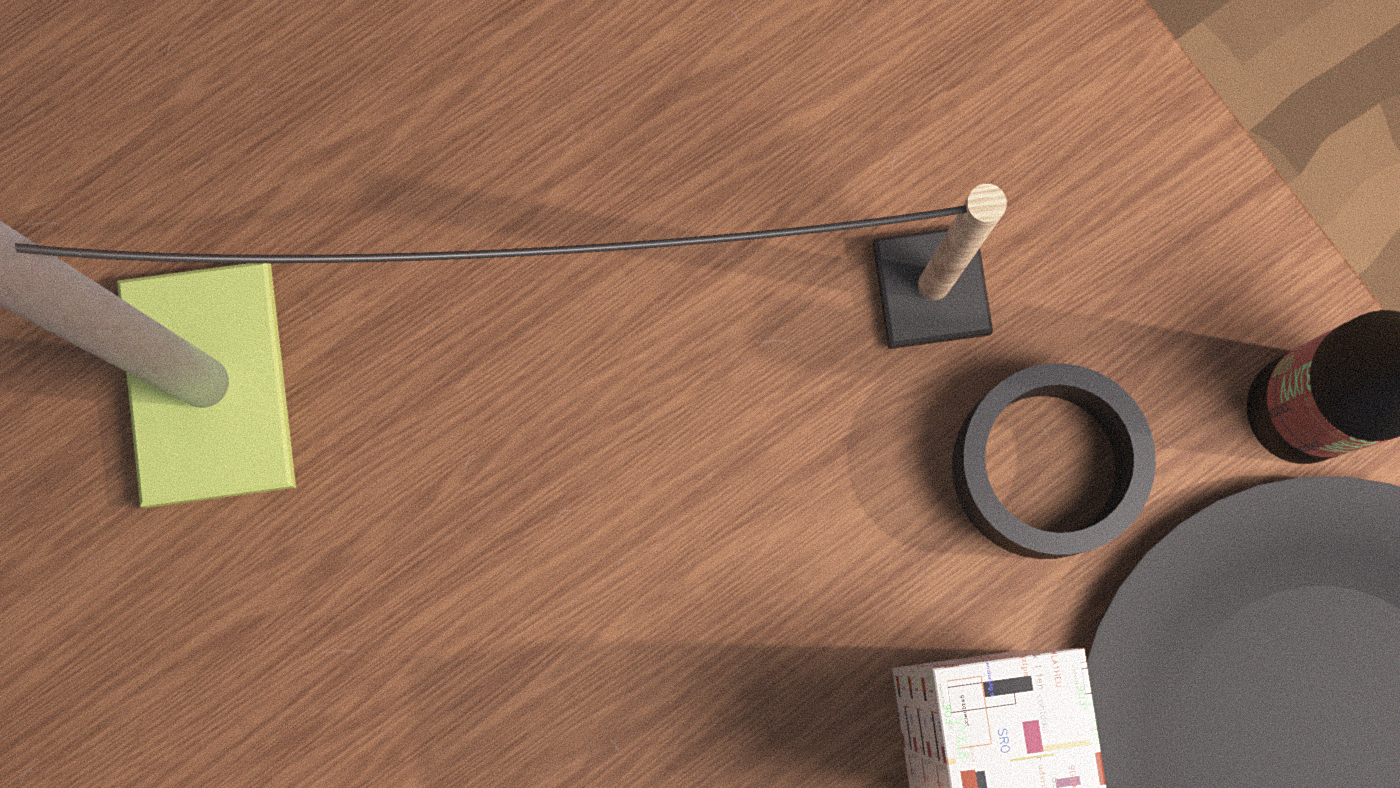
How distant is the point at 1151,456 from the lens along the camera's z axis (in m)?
1.069

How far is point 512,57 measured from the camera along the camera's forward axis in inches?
45.00

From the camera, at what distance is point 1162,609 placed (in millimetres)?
1090

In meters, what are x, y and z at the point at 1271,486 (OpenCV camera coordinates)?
(0.297, 0.048, 1.089)

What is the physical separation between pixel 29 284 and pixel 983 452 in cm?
49.4

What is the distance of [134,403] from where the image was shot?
1103mm

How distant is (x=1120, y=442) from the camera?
3.593 feet

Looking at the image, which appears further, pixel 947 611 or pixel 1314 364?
pixel 947 611

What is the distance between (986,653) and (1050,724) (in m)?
0.188

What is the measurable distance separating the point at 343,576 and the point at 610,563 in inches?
5.55

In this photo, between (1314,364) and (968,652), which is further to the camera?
(968,652)

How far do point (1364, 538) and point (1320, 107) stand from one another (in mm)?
1098

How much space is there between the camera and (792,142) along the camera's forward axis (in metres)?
1.138

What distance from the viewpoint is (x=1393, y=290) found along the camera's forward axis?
207.4 centimetres

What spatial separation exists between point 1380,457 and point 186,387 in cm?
62.3

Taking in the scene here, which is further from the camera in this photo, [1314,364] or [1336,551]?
[1336,551]

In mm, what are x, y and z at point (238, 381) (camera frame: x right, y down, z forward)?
(-243, -7, 1104)

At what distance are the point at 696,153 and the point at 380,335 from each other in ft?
0.645

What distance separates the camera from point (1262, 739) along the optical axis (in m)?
1.092

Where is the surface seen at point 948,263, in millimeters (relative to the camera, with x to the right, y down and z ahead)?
(120, -63, 1016)

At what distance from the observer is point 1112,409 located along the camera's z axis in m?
1.074
